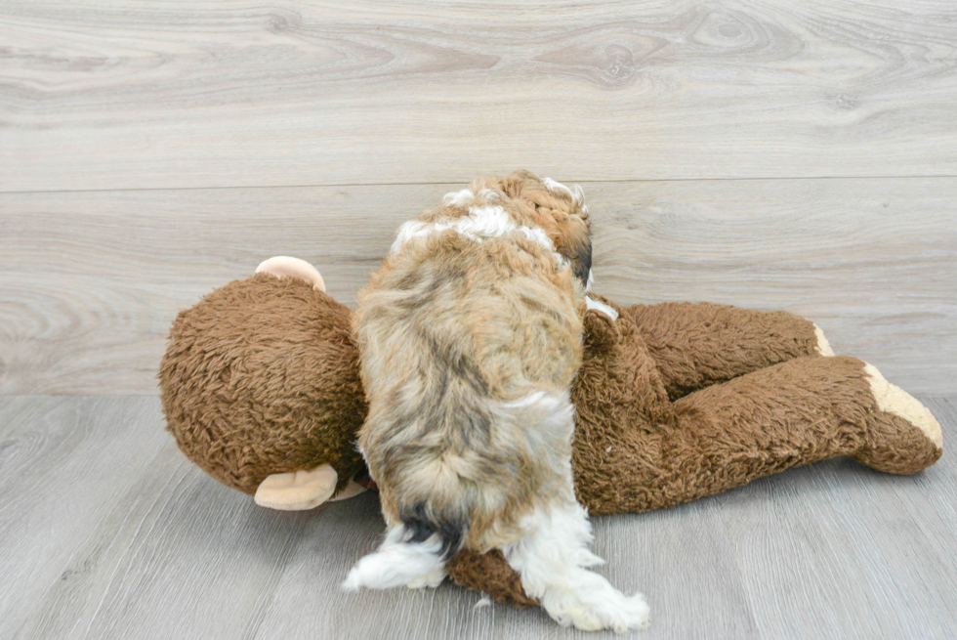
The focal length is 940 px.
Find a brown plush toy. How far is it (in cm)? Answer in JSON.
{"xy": [622, 393], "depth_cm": 63.8}
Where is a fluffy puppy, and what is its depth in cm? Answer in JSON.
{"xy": [484, 395], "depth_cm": 54.2}
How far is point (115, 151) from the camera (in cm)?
77.4
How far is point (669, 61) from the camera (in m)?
0.71
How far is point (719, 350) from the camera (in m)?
0.71
